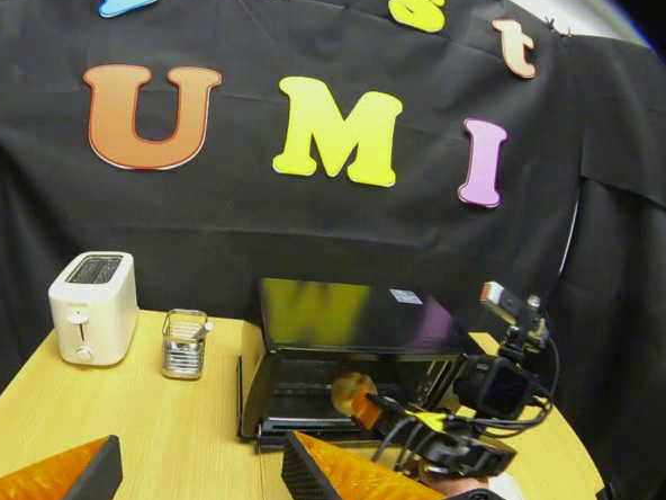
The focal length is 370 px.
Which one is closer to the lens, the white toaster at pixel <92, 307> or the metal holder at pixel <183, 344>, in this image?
white toaster
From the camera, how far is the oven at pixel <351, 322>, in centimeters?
49
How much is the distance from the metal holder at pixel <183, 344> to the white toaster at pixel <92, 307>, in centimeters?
17
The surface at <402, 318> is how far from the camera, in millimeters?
539
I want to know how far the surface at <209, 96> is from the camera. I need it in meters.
0.75
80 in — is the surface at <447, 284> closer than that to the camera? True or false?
true
